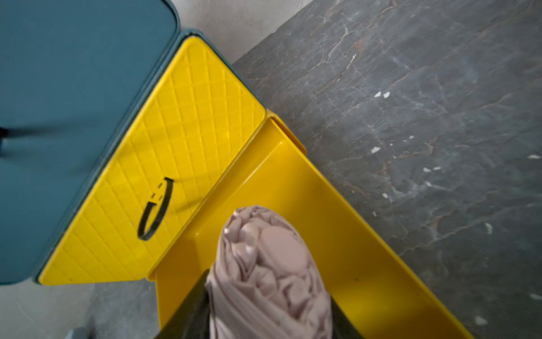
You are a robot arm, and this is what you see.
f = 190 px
- Say whether the black loop handle near x=155, y=208 is less than 7 centimetres from the pincer tips.
- No.
